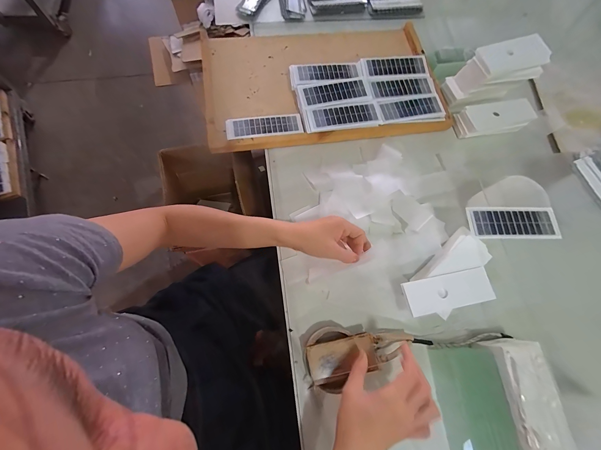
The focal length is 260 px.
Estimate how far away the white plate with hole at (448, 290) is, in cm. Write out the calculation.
Opposite edges: (408, 305), (492, 287)
True span ≈ 13.7 cm
Span in pixels = √((492 − 408)² + (305 − 287)²) = 86 px
Depth = focal length × true span ÷ span in pixels = 260 × 13.7 ÷ 86 = 41.4 cm
